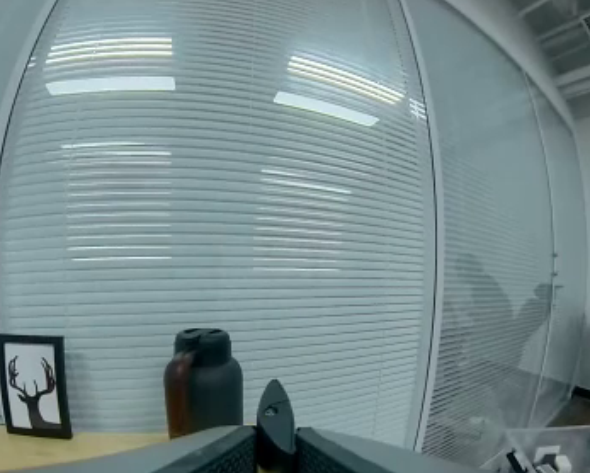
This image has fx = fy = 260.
Please report the distance between the lens and point (448, 160). Report lengths in cm.
80.5 centimeters
Camera-to-point (43, 298) range? Report lengths in cm.
36.8 centimeters
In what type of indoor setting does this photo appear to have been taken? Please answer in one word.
Office
Point (449, 407) or the spot at (271, 421), which one's closer?
the spot at (271, 421)
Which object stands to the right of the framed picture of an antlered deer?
A dark jug-like container
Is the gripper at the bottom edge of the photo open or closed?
The gripper appears to be closed, as its jaws meet near the centre.
